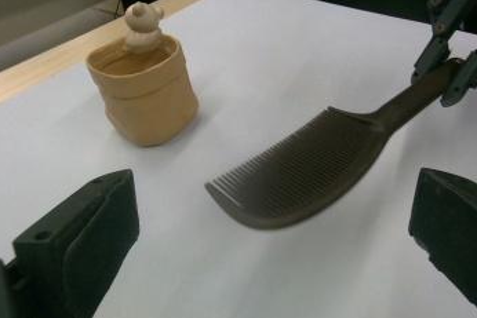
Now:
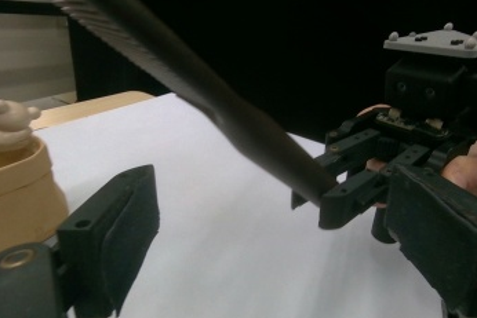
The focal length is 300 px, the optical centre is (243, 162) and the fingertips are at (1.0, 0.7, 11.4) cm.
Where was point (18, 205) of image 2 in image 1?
[171, 97]
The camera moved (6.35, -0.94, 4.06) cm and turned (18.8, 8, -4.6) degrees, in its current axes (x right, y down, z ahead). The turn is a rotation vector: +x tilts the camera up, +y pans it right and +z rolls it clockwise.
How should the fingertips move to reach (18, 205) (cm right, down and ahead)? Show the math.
Same point in image 1: (171, 97)
Lens distortion: small
With the camera's turn undone = (171, 97) rotated by (-18.8, -8, 4.6) degrees = (128, 189)
Shift in x = 128 − 18 = 110 px
Pixels from centre = 128 − 243 = -115 px
Depth = (focal length × move right − pixels from centre × move ahead) / shift = (300 × 6.35 − (-115) × 4.06) / 110 = (1905 − (-466.9)) / 110 = 2371.9 / 110 = 21.6 cm
Right of the camera ≈ -16.4 cm
Down from the camera ≈ 3.1 cm
From the fingertips = (right, down, depth) − fingertips = (-16.4, 3.1, 21.6) − (1.0, 0.7, 11.4) = (-17.4, 2.4, 10.2) cm
Between the fingers? no
